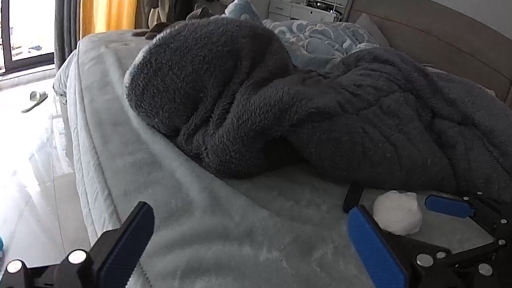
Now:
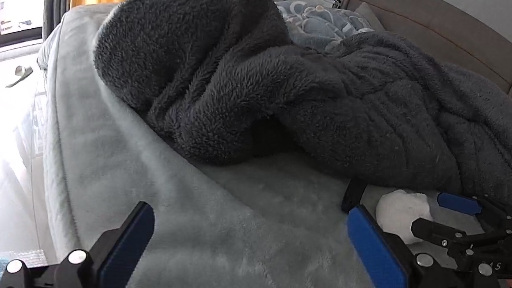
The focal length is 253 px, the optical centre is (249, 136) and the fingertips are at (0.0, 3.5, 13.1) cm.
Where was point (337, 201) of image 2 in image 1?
[339, 203]
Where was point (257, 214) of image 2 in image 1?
[272, 215]
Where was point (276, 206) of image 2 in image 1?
[288, 208]
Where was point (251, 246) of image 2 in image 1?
[269, 238]
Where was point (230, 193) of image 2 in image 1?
[250, 199]
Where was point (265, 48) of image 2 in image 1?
[271, 81]
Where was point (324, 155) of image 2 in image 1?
[324, 165]
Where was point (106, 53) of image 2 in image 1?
[139, 89]
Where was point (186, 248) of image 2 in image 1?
[219, 242]
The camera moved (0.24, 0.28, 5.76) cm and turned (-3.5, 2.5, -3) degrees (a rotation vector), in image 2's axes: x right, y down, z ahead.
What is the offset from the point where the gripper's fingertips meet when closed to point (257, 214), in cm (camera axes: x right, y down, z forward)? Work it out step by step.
In image 1: (272, 215)
Lens distortion: small
Corrected for the turn = (272, 215) rotated by (3.5, -2.5, 3) degrees = (257, 199)
Parallax in y = 199 - 214 = -15 px
Pixels from centre = 199 - 136 = 63 px
Depth = (focal length * move down - pixels from centre * move ahead) / parallax = (253 * 0.28 - 63 * 5.76) / (-15) = (70.84 - 362.88) / (-15) = -292.04 / (-15) = 19.5 cm
Right of the camera ≈ 0.6 cm
Down from the camera ≈ 6.3 cm
Offset = (right, down, depth) - fingertips = (0.6, 6.3, 19.5) - (0.0, 3.5, 13.1) = (0.6, 2.8, 6.4) cm
Between the fingers? no
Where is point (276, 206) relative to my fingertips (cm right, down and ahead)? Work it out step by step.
In image 1: (288, 208)
Lens distortion: too large to triangulate
Depth by eye ≈ 22.5 cm
Right of the camera ≈ 2.5 cm
Down from the camera ≈ 6.5 cm
Offset = (right, down, depth) - fingertips = (2.5, 6.5, 22.5) - (0.0, 3.5, 13.1) = (2.5, 3.0, 9.4) cm
Between the fingers? no
